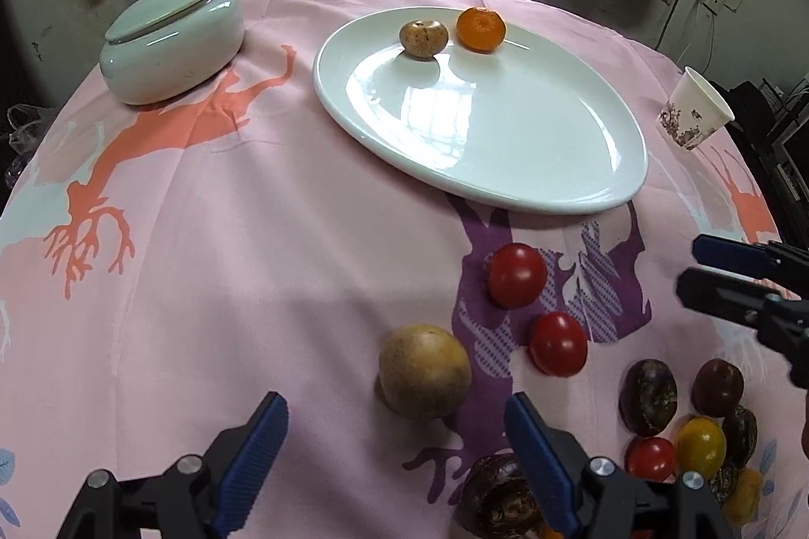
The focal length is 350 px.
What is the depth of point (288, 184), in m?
0.183
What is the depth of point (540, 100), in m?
0.237
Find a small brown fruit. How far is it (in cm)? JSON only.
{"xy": [423, 39], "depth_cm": 21.5}
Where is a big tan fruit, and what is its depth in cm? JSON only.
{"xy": [424, 379], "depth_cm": 13.2}
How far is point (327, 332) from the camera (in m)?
0.159
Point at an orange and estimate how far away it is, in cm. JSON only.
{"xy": [481, 29], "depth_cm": 23.0}
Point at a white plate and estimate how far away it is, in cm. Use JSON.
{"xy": [508, 132], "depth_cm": 21.6}
